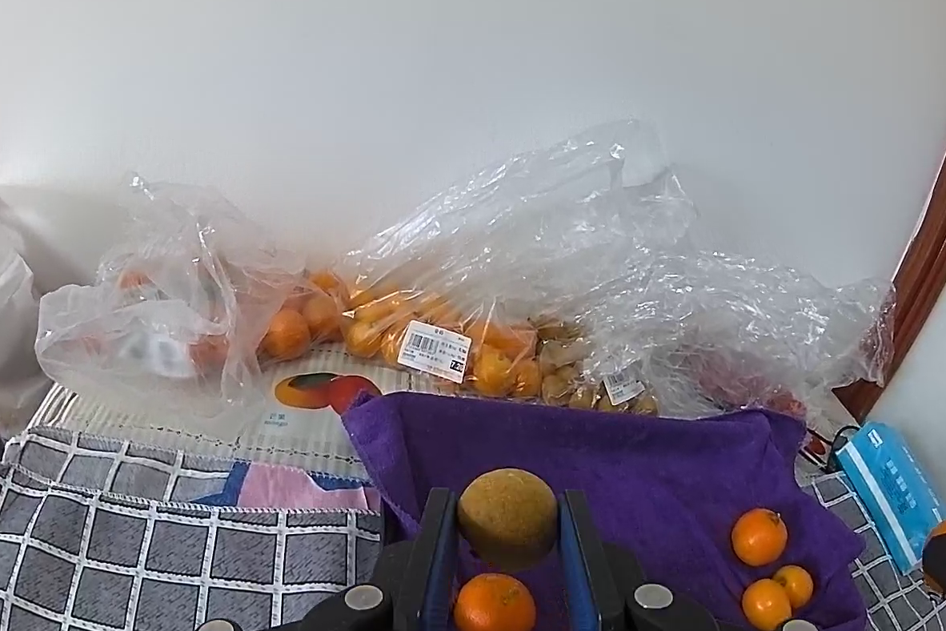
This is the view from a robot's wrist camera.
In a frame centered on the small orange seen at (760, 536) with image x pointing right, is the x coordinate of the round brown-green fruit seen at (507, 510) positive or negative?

Negative.

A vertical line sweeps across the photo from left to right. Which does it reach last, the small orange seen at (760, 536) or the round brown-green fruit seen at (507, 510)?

The small orange.

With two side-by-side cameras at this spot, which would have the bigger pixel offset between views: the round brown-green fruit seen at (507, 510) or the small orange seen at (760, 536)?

The round brown-green fruit.

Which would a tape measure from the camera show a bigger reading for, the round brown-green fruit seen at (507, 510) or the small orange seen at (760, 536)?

The small orange.

